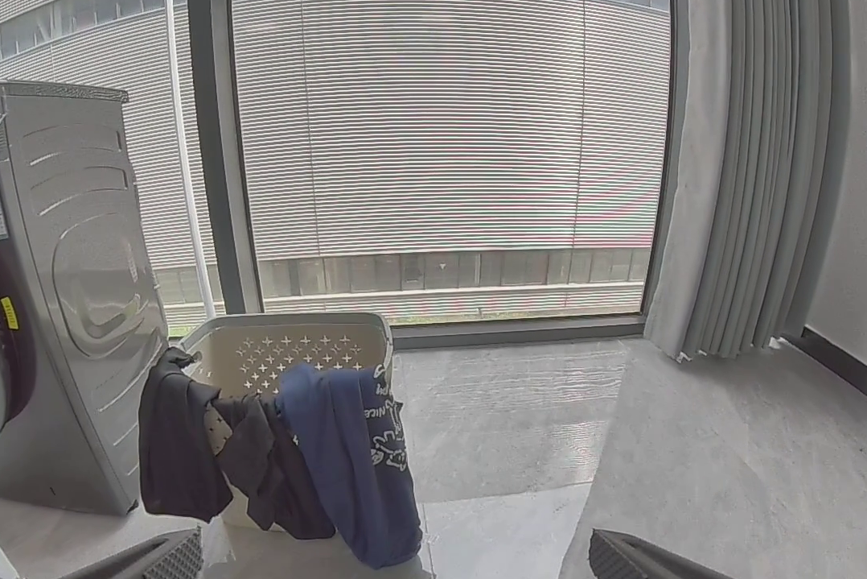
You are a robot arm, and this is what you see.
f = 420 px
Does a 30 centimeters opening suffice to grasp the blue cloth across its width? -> Yes
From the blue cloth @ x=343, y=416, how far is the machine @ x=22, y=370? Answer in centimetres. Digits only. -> 57.5
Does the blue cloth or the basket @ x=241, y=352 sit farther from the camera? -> basket
